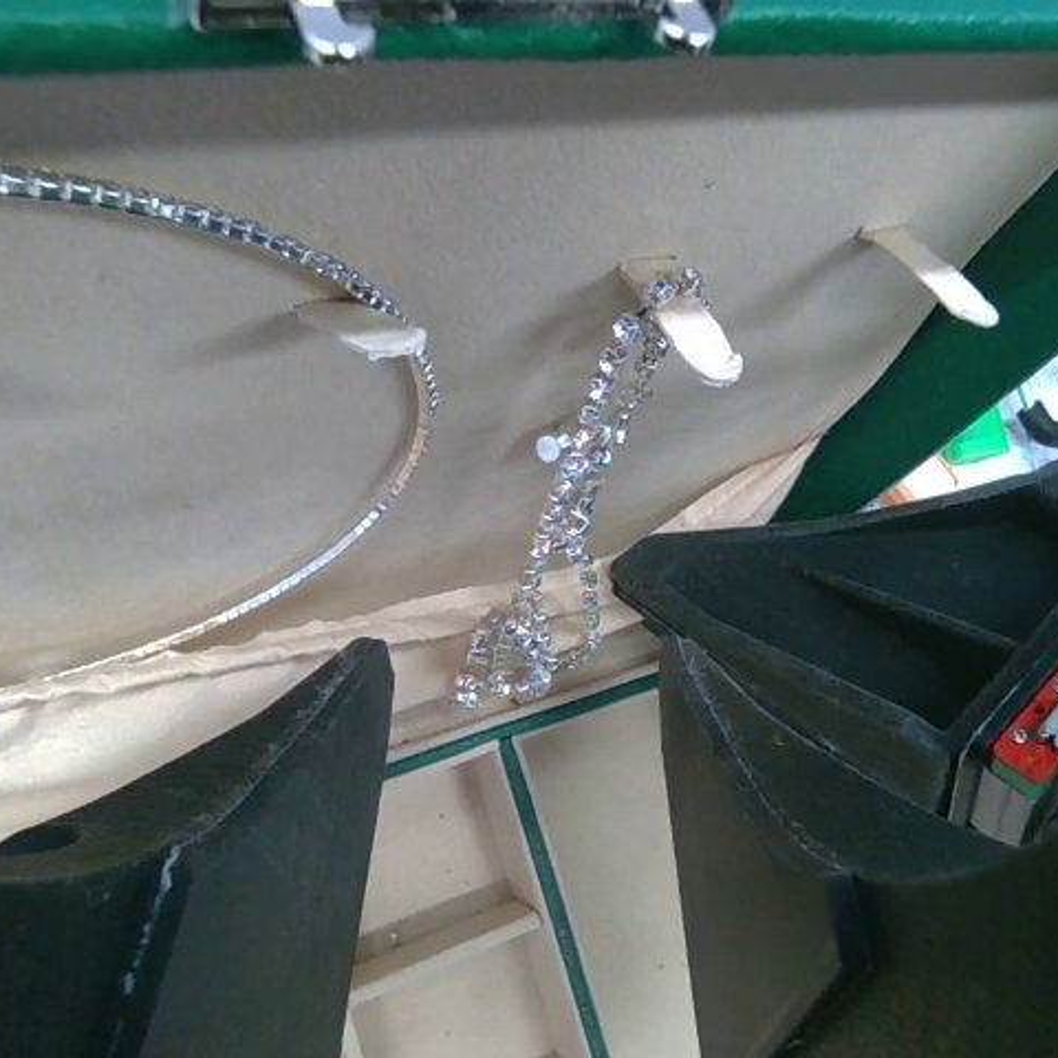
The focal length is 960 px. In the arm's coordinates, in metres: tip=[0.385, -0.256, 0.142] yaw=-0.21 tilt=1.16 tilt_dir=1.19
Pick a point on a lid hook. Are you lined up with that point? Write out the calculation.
Lid hook: at (699, 336)
Spot straight below the gripper: (436, 691)
Offset right in the picture ≈ 0.002 m
Offset up in the picture ≈ 0.031 m
Picture right, in the arm's axes = (cos(yaw), sin(yaw)) = (cos(-0.21), sin(-0.21)) = (0.978, -0.208)
Picture up, in the arm's axes = (-sin(yaw), cos(yaw)) = (0.208, 0.978)
Move = offset right × picture right + offset up × picture up = 0.002 × (0.978, -0.208) + 0.031 × (0.208, 0.978) = (0.008, 0.030) m
New position = tip + move = (0.385, -0.256) + (0.008, 0.030) = (0.393, -0.226) m
Distance to move = √(0.008² + 0.030²) = 0.031 m
Lined up (within 0.02 m)? 0.031 ≥ 0.02, so no
